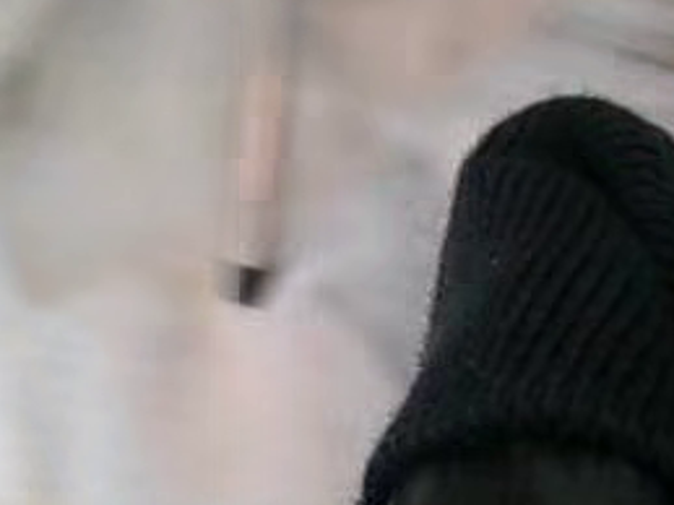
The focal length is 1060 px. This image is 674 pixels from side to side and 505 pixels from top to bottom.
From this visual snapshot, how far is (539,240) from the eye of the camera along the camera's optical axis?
0.07 metres

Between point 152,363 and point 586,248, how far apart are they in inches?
30.17

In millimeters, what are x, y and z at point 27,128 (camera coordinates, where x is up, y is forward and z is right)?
(98, 885, -244)

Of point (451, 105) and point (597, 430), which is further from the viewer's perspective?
point (451, 105)

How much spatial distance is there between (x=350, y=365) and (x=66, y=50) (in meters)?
0.36

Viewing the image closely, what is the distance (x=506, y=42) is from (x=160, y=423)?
398mm

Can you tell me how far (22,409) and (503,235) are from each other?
0.81 meters

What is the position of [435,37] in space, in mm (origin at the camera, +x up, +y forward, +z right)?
(173, 850, 81)

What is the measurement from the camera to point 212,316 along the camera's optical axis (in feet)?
2.66

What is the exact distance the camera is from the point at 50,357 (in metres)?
0.83

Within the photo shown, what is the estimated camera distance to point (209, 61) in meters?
0.88

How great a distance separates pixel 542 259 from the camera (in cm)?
6.5

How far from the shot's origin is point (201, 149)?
2.793ft

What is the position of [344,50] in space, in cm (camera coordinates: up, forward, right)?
(16.2, 85.8, 0.8)

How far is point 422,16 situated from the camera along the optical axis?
33.83 inches

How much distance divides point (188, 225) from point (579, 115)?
29.78 inches

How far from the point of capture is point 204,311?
813mm

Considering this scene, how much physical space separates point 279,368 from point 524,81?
0.29 m

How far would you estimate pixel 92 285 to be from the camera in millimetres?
838
